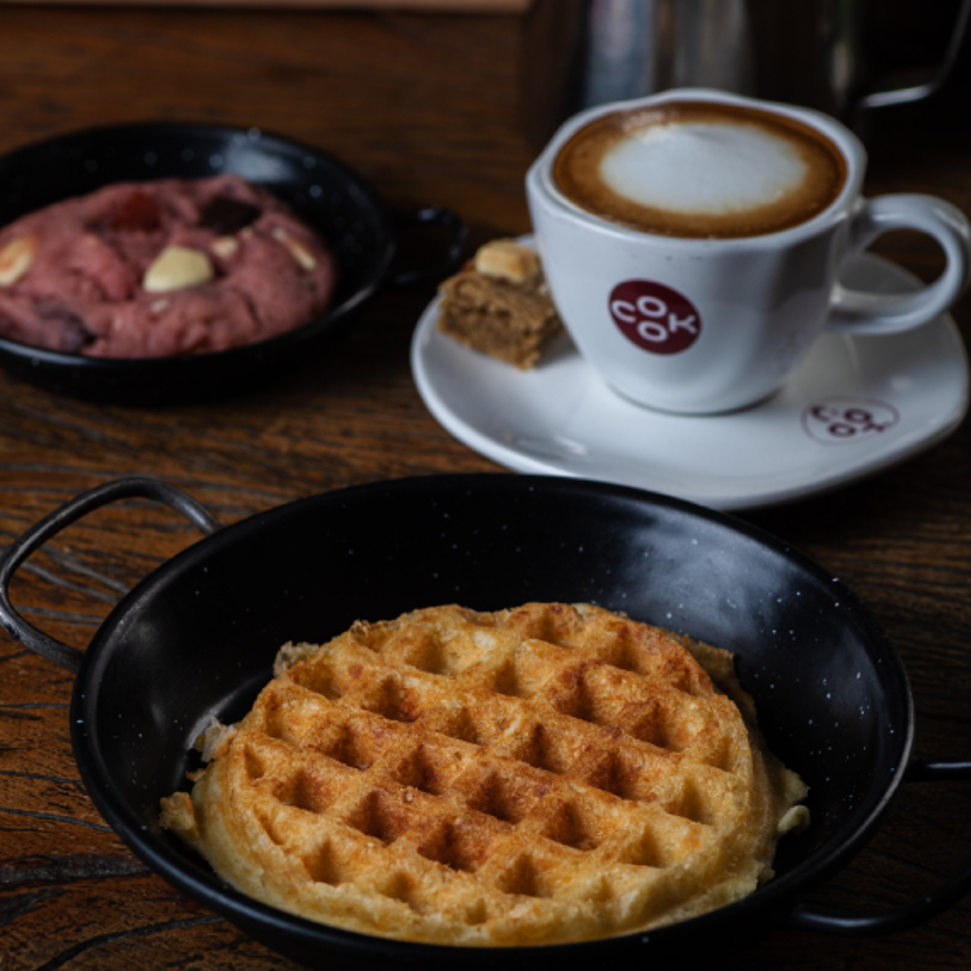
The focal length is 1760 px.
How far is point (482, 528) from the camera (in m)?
0.392
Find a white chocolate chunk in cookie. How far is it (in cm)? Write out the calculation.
Pixel: (178, 270)
Edges: (142, 280), (210, 261)
Size in pixels = √((210 − 142)² + (280 − 261)²) = 71 px
Actual size ≈ 2.0 cm
Depth = focal length × actual size ÷ size in pixels = 1760 × 2.0 ÷ 71 = 49.6 cm
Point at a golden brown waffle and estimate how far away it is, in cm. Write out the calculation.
Pixel: (494, 782)
Edges: (167, 803), (796, 777)
Size in pixels = √((796 − 167)² + (803 − 777)²) = 630 px
Actual size ≈ 12.4 cm
Depth = focal length × actual size ÷ size in pixels = 1760 × 12.4 ÷ 630 = 34.6 cm
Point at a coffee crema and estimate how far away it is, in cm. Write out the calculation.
Pixel: (700, 169)
Edges: (554, 166), (844, 176)
Size in pixels = √((844 − 554)² + (176 − 166)²) = 290 px
Actual size ≈ 7.2 cm
Depth = focal length × actual size ÷ size in pixels = 1760 × 7.2 ÷ 290 = 43.7 cm
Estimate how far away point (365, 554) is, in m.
0.390
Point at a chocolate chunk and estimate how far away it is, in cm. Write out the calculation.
Pixel: (229, 215)
Edges: (203, 218), (258, 212)
Size in pixels = √((258 − 203)² + (218 − 212)²) = 55 px
Actual size ≈ 1.6 cm
Depth = focal length × actual size ÷ size in pixels = 1760 × 1.6 ÷ 55 = 51.2 cm
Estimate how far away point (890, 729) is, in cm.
33.2
